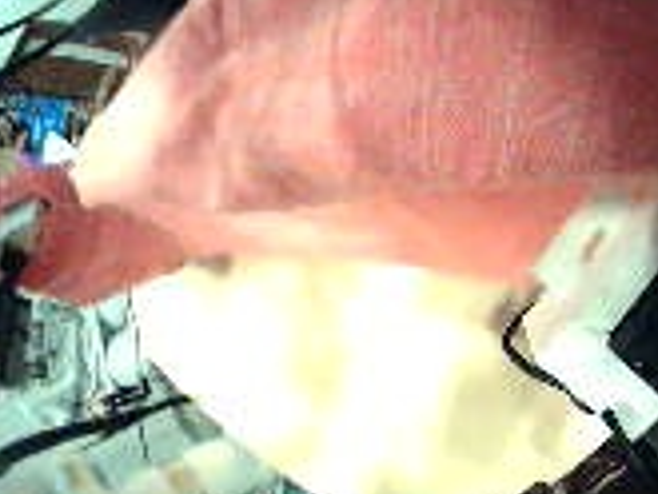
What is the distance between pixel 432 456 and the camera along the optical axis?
205 millimetres

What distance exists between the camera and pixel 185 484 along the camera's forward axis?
306mm

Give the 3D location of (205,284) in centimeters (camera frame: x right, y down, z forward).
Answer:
(-17.5, 4.6, 42.9)

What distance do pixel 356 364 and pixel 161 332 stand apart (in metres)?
0.44

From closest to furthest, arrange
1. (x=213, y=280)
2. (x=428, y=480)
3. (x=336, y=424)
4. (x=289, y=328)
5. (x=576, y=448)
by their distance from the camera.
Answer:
(x=576, y=448)
(x=428, y=480)
(x=336, y=424)
(x=289, y=328)
(x=213, y=280)

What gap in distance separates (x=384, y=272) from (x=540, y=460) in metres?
0.20

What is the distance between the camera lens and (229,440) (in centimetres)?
39.7

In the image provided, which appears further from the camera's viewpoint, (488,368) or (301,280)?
(301,280)

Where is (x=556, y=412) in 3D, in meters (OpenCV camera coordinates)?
(0.156, 0.113, 0.148)

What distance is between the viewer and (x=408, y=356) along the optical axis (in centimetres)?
22.9

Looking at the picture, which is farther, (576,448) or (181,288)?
(181,288)

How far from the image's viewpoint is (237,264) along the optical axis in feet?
1.25

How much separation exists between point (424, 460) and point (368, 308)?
0.478 ft

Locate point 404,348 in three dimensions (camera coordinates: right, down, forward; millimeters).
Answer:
(60, 83, 232)

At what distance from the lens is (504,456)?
166mm

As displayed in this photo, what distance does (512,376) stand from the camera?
0.17 metres

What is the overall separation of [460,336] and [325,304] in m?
0.13

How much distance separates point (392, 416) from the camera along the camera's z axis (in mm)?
233

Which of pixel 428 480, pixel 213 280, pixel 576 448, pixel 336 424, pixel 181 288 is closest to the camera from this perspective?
pixel 576 448

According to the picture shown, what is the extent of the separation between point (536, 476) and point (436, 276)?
0.599ft

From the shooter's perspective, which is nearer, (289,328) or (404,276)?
(404,276)

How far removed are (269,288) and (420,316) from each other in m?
0.18

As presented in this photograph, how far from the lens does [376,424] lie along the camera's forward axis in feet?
0.80
